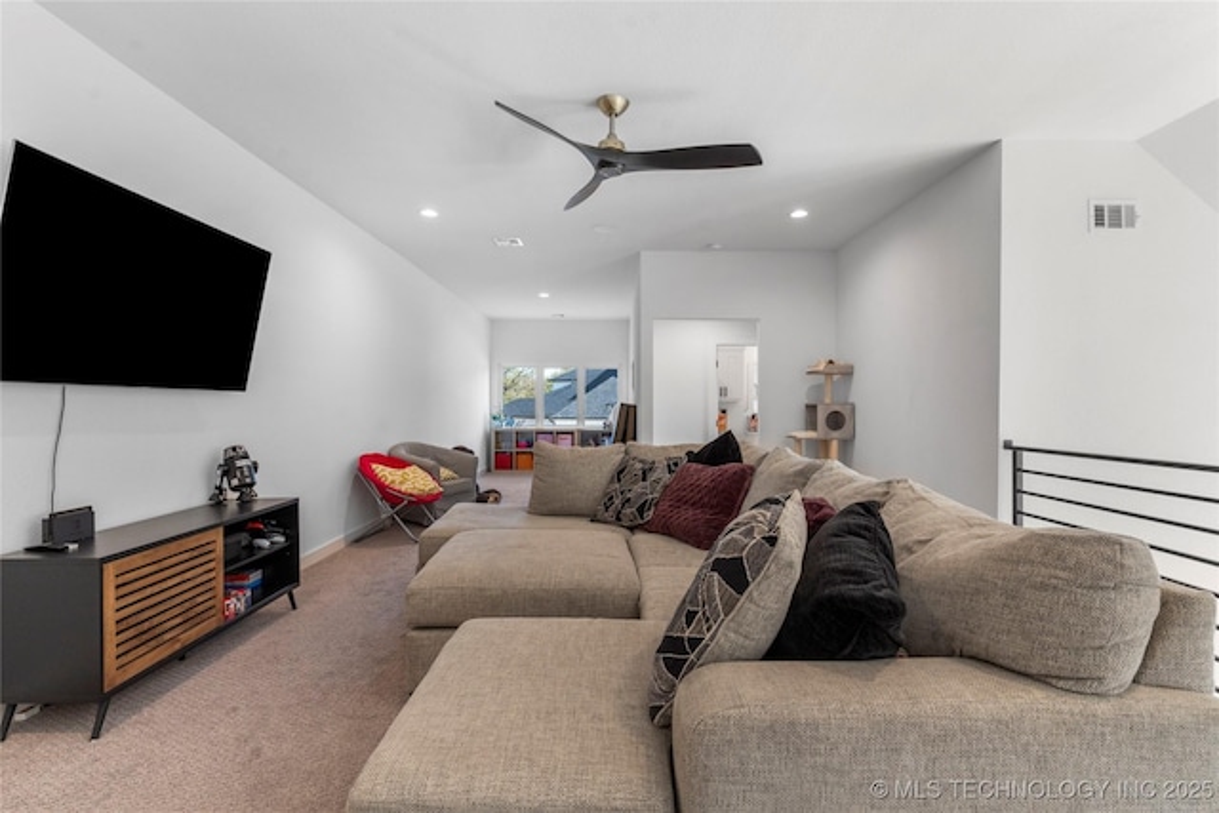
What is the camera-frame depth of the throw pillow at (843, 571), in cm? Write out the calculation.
Edge pixels: (855, 502), (854, 661)
Real size across the view ~ 29.7 cm
Size in pixels = sqrt((855 - 854)**2 + (661 - 502)**2) = 159 px
Focal length ~ 560 px
Distance from the camera = focal length * real size / size in pixels = 560 * 29.7 / 159 = 104.6 cm
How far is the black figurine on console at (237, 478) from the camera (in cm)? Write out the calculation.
Edge pixels: (240, 444), (240, 501)
Real size across the view ~ 30.1 cm
Size in pixels = 501 - 444 = 57 px
Distance from the camera = focal length * real size / size in pixels = 560 * 30.1 / 57 = 295.7 cm
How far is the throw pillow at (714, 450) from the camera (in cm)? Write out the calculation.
Edge pixels: (686, 455), (741, 449)
Real size across the view ~ 29.6 cm
Size in pixels = sqrt((741 - 686)**2 + (455 - 449)**2) = 55 px
Distance from the camera = focal length * real size / size in pixels = 560 * 29.6 / 55 = 301.4 cm
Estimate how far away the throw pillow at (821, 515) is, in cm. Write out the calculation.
Edge pixels: (811, 497), (811, 538)
Real size across the view ~ 11.4 cm
Size in pixels = 538 - 497 = 41 px
Distance from the camera = focal length * real size / size in pixels = 560 * 11.4 / 41 = 155.7 cm
